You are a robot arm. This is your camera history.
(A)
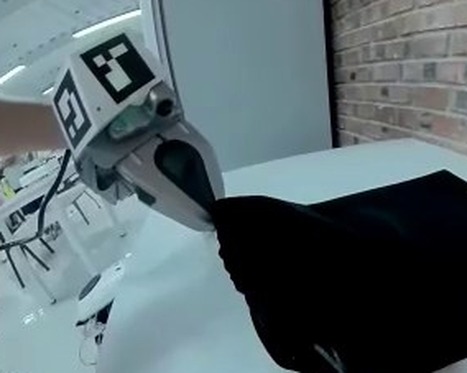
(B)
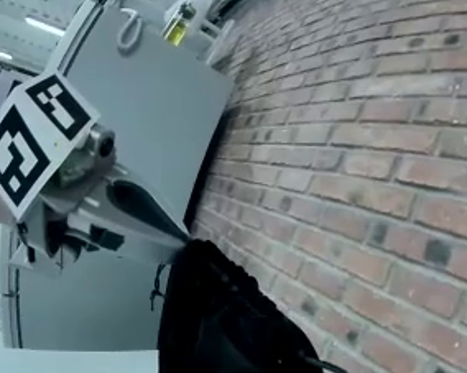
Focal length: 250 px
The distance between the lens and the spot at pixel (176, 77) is 838 mm.
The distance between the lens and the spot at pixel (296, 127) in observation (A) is 879 mm.
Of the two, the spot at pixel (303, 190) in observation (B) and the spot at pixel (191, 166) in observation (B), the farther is the spot at pixel (191, 166) in observation (B).
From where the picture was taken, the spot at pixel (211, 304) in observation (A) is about 201 mm away.
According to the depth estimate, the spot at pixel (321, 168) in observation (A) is 436 mm from the camera.
